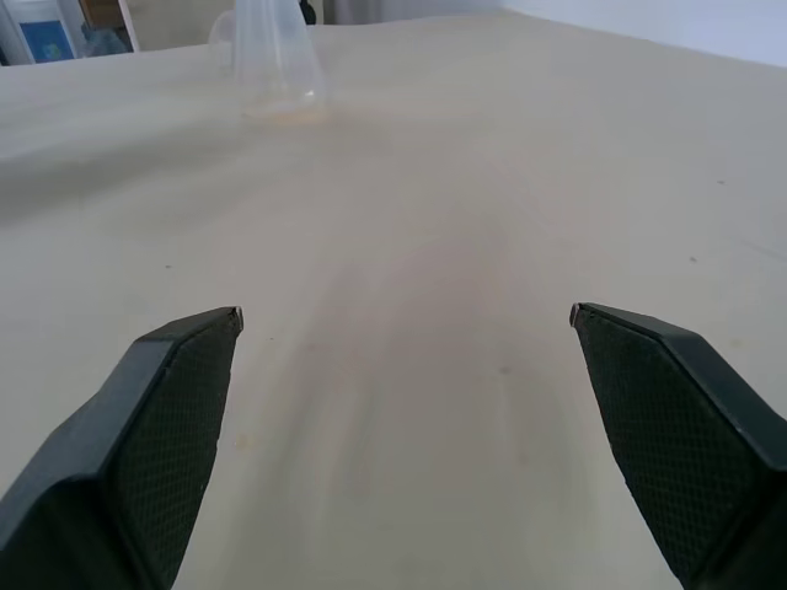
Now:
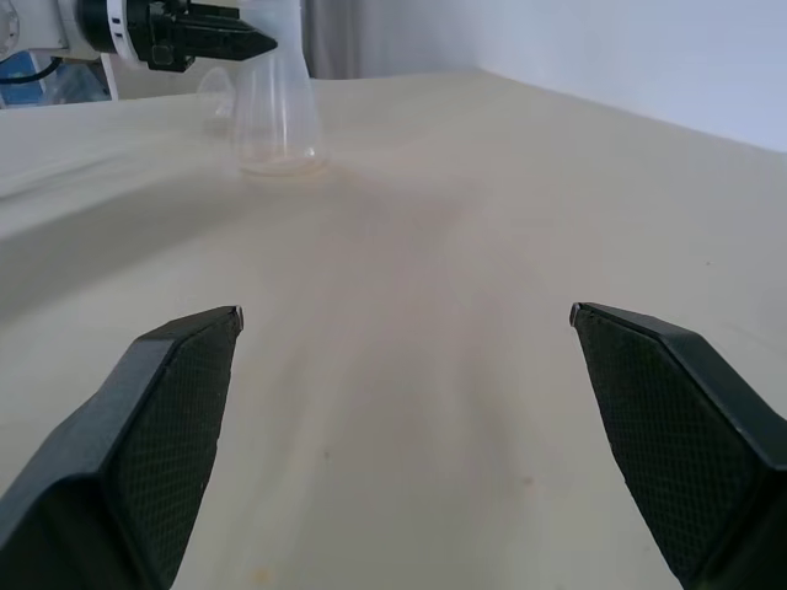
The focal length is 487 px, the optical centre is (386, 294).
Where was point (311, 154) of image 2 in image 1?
[311, 96]
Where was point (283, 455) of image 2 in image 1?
[268, 368]
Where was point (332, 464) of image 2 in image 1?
[314, 375]
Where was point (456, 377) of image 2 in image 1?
[444, 299]
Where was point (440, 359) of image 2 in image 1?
[430, 282]
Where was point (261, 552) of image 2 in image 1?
[240, 449]
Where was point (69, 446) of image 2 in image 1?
on the gripper
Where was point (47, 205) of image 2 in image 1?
[55, 151]
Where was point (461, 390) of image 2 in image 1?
[448, 310]
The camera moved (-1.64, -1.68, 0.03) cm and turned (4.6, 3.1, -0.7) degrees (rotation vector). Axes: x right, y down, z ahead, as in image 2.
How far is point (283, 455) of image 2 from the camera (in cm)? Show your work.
Match in image 1: (268, 368)
Lens distortion: small
Without the rotation = (268, 368) rotated by (-4.6, -3.1, 0.7) degrees = (236, 408)
Disparity in x = 236 − 283 = -47 px
Pixels from centre = 236 − 386 = -150 px
Depth = (focal length × move right − pixels from centre × move ahead) / disparity = (487 × (-1.64) − (-150) × 0.03) / (-47) = (-798.68 − (-4.5)) / (-47) = -794.18 / (-47) = 16.9 cm
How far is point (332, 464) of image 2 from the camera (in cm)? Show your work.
Match in image 1: (314, 375)
Lens distortion: small
Without the rotation = (314, 375) rotated by (-4.6, -3.1, 0.7) degrees = (284, 416)
Disparity in x = 284 − 332 = -48 px
Pixels from centre = 284 − 386 = -102 px
Depth = (focal length × move right − pixels from centre × move ahead) / disparity = (487 × (-1.64) − (-102) × 0.03) / (-48) = (-798.68 − (-3.06)) / (-48) = -795.62 / (-48) = 16.6 cm
